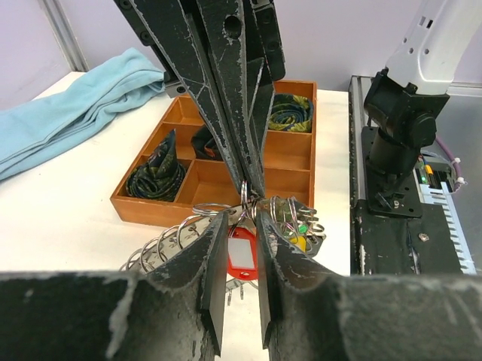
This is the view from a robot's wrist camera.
**Question:** Please indicate whether the wooden tray at column 288, row 150 is to the right or left of the gripper jaws in the image.
A: left
B: right
**Answer:** B

**Question:** If you start at the wooden tray at column 288, row 150 and move toward the red key tag at column 242, row 244 in the picture, do you go down or up?
A: down
B: up
**Answer:** A

**Question:** depth check: moving the wooden tray at column 288, row 150 to the red key tag at column 242, row 244, does it go closer to the camera or farther from it?
A: farther
B: closer
**Answer:** B

